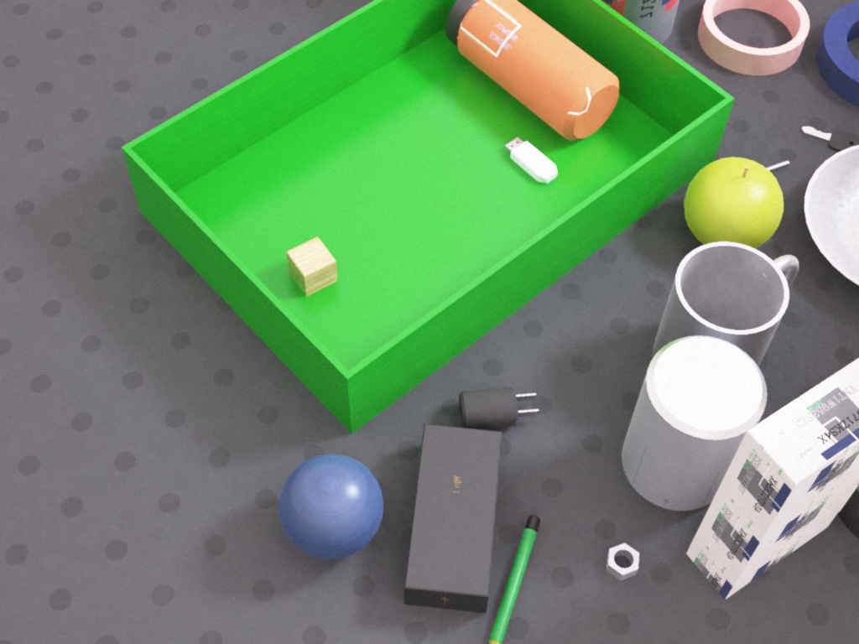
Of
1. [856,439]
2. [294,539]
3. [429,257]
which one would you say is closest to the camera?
[856,439]

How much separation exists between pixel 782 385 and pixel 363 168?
364 millimetres

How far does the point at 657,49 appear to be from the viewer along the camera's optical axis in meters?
0.953

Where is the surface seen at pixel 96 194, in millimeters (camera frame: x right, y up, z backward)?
(-263, 101, -957)

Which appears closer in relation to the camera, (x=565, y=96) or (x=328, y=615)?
(x=328, y=615)

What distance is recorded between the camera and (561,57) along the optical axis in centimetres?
95.8

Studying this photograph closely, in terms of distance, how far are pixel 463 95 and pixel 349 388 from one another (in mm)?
336

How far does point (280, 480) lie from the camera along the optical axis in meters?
0.823

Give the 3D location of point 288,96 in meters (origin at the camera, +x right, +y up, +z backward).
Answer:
(-0.113, 0.181, -0.975)

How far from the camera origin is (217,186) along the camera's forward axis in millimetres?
960

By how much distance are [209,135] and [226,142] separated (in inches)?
0.90

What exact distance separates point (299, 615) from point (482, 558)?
4.84 inches

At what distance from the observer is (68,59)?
103.8 cm

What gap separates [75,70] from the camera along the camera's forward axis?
1.031 meters

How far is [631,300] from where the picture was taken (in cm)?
91.0

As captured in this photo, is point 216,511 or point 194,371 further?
point 194,371

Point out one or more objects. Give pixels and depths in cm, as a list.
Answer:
- key [834,138]: 99.9 cm
- plug [532,160]: 96.7 cm

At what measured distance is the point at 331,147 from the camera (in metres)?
0.984
